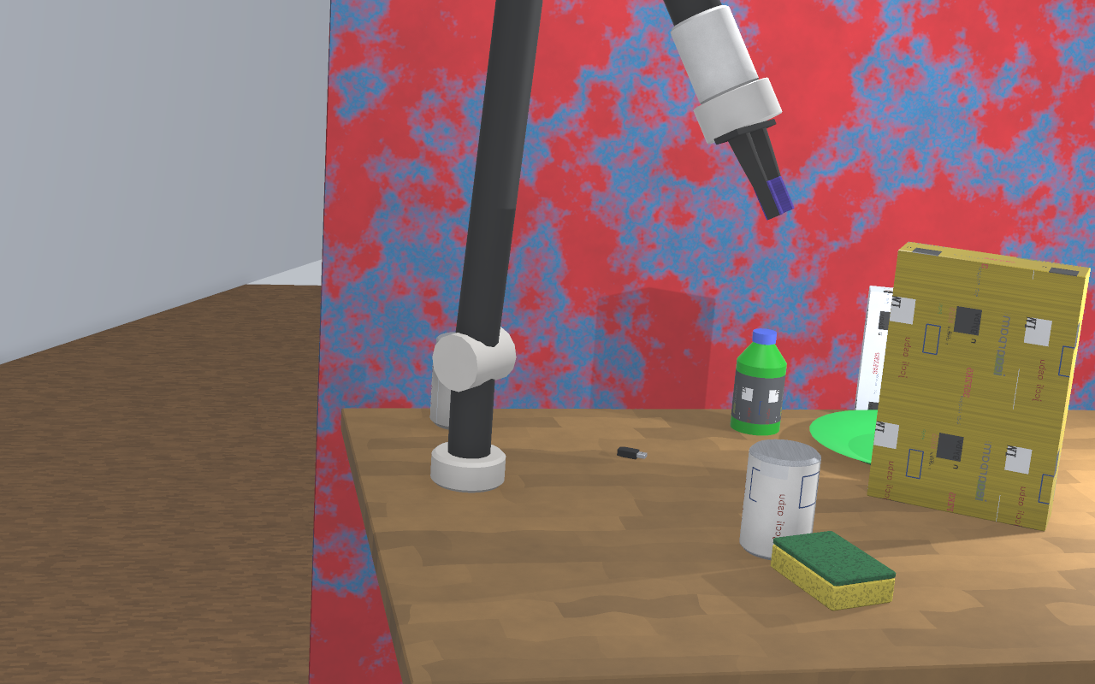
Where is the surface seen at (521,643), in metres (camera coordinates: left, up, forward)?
(0.023, -0.270, 1.476)

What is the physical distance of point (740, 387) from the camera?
208.8cm

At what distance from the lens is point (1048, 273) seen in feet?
5.802

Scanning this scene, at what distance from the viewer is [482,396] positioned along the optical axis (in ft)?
5.952

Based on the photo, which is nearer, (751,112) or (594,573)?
(751,112)

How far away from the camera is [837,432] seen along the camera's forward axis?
2.094 meters

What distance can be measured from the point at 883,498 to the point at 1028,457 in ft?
0.566

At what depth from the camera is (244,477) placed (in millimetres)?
4336

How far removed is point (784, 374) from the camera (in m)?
2.085

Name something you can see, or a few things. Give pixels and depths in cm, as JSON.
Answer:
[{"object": "box", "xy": [977, 383], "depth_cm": 182.5}, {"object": "can", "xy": [778, 493], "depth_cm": 167.6}]

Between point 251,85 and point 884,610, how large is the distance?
16.055 ft

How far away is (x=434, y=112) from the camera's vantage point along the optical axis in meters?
2.259

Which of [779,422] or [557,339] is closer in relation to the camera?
[779,422]

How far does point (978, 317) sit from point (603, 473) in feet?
1.502

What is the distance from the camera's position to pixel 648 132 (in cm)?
232.6

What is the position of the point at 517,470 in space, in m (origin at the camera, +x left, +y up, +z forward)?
(0.035, -0.149, 1.906)

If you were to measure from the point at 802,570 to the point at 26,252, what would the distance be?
158.53 inches

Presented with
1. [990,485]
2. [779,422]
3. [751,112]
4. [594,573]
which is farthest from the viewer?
[779,422]
